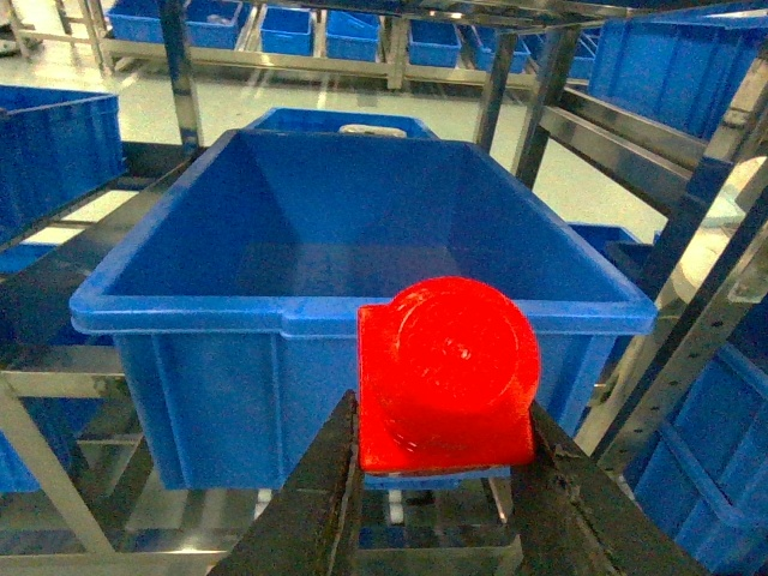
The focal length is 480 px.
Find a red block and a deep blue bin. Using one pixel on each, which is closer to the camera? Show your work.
Red block: at (449, 353), depth ≈ 7.4 cm
Deep blue bin: at (235, 342), depth ≈ 27.6 cm
Depths: 7.4 < 27.6
Answer: red block
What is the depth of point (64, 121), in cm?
82.9
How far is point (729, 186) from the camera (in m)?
0.39
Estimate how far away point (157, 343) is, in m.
0.27
